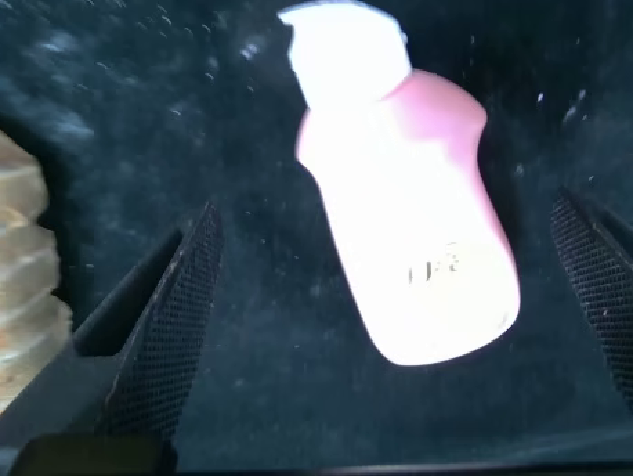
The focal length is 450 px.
- To grasp the pink bottle, what opening width is needed (cm)?
- 4.4cm
